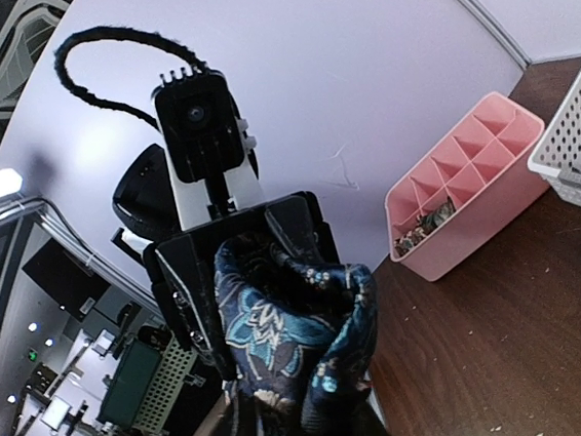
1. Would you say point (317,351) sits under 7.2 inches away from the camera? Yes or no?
Yes.
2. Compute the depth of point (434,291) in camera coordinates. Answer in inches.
Around 20.2 inches.
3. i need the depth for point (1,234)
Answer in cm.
Around 299.9 centimetres.
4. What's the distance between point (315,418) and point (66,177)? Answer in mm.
Around 858 millimetres.
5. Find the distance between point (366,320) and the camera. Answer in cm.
Around 7.7 centimetres.
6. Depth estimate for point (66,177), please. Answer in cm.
Around 71.6 centimetres.
